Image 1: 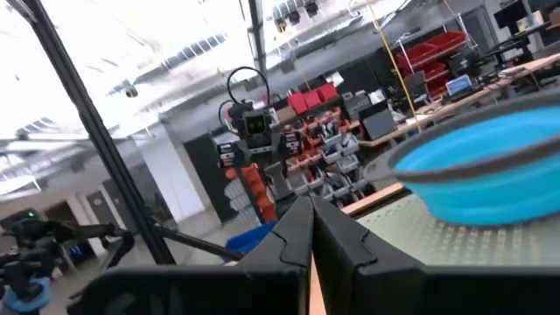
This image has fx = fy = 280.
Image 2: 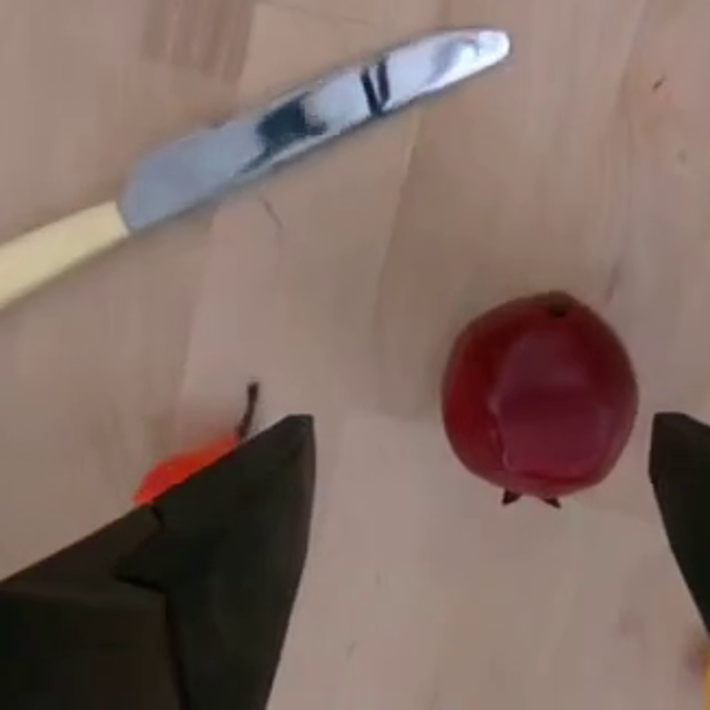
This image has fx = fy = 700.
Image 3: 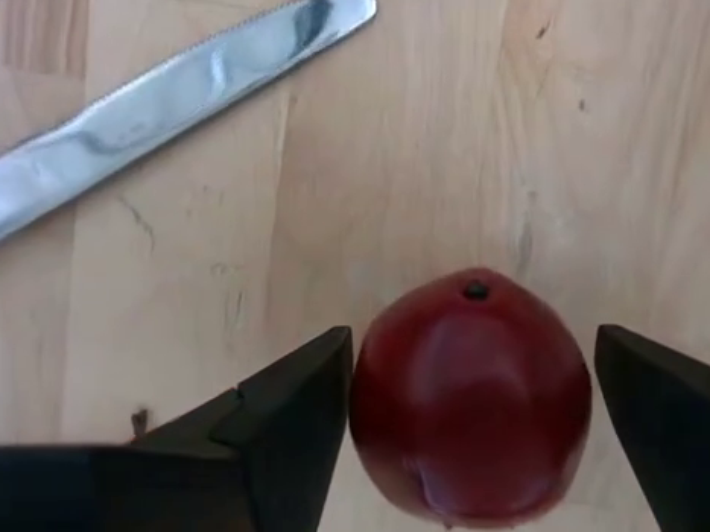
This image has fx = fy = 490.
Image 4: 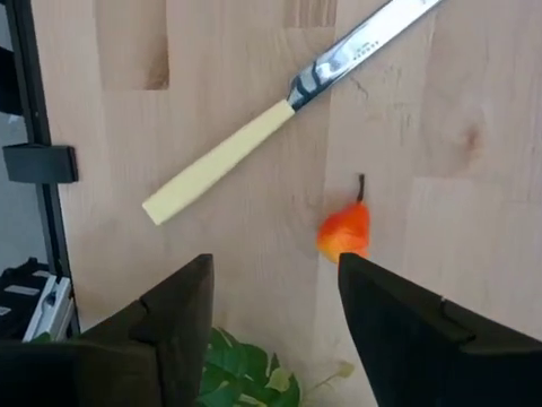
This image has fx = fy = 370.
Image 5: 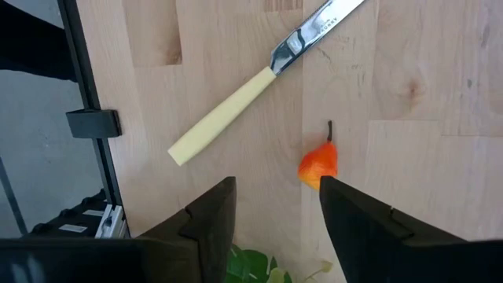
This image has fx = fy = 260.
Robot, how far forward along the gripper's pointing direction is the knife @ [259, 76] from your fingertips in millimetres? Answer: 92 mm.
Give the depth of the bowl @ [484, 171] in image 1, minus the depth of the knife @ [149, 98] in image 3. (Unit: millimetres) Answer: 106 mm.
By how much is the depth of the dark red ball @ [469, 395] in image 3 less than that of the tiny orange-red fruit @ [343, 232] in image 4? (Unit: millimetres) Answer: 112 mm.
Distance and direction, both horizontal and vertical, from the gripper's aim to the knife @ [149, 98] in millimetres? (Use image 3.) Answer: 74 mm left / 52 mm up.
